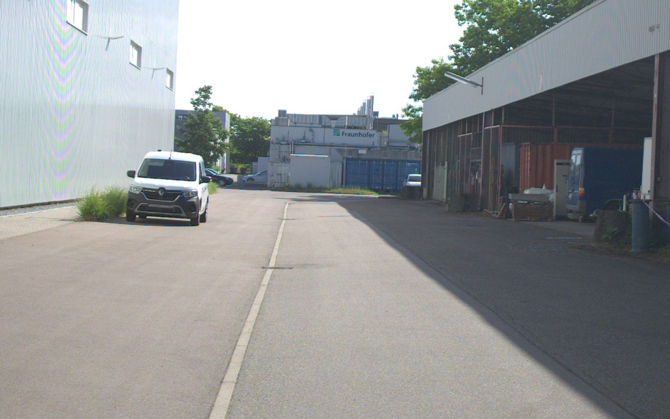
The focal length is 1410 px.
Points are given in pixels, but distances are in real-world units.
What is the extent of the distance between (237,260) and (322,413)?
1502 cm

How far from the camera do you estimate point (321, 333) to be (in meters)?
13.2

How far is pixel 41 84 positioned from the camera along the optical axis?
37325mm

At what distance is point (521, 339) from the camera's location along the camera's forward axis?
12.9 m

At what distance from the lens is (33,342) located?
37.5 ft

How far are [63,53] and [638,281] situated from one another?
79.5 feet

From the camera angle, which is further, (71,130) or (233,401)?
(71,130)

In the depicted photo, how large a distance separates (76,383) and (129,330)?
119 inches

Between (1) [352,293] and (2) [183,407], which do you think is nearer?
(2) [183,407]

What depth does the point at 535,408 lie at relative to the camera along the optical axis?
9132mm

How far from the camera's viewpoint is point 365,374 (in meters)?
10.7

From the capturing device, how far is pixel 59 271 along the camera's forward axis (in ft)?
61.4

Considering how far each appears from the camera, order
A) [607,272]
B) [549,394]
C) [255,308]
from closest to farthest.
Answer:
1. [549,394]
2. [255,308]
3. [607,272]

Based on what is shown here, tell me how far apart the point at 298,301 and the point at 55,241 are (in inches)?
381

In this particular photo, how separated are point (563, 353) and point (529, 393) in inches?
92.5

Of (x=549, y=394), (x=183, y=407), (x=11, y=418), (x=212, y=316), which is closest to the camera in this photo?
(x=11, y=418)

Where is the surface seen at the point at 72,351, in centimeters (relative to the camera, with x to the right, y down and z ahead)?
(-207, 111, 1111)

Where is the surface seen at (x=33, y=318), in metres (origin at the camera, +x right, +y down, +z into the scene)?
(-2.81, 1.01, 13.11)

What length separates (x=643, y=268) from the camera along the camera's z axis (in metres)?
22.6

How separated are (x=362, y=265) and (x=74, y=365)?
43.1 feet

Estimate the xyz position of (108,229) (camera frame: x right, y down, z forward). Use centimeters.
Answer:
(-490, 42, 3042)

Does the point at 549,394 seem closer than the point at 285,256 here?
Yes

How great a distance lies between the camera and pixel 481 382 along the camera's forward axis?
10.3m
